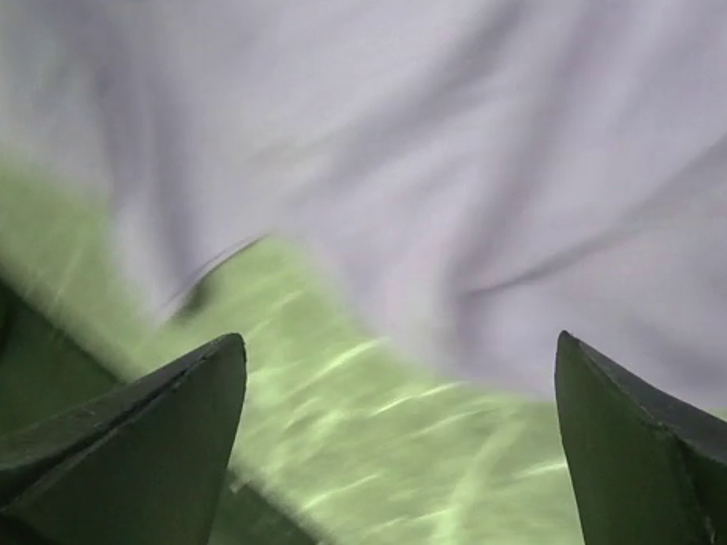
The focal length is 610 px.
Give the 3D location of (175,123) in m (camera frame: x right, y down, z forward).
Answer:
(-0.082, -0.065, 0.276)

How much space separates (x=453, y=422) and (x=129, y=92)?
0.670 ft

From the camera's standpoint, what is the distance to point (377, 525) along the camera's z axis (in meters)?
0.292

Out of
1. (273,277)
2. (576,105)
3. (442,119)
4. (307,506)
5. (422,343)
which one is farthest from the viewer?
(307,506)

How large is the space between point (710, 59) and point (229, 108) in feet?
0.600

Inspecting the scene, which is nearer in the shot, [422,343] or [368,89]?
[368,89]

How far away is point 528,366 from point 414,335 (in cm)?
4.8

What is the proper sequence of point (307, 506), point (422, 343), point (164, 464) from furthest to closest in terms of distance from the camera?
point (307, 506)
point (422, 343)
point (164, 464)

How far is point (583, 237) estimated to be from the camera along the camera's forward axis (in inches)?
8.33

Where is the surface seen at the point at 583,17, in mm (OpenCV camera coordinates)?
(72, -83, 193)

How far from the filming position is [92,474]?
0.277ft

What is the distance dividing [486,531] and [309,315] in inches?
4.89

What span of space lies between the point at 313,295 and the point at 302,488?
10.4 cm

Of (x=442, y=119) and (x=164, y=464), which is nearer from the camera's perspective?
(x=164, y=464)

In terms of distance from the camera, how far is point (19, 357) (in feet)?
1.207

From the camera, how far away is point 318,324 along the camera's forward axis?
0.898 feet

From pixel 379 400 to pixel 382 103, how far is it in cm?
12.7

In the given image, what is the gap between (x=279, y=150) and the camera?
25.7 cm

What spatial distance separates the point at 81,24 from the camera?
28.3 centimetres

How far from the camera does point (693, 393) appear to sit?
0.210 meters

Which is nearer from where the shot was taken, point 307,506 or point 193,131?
point 193,131

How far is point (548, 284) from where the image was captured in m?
0.222

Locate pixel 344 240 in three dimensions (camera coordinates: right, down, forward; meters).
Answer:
(-0.007, -0.013, 0.256)
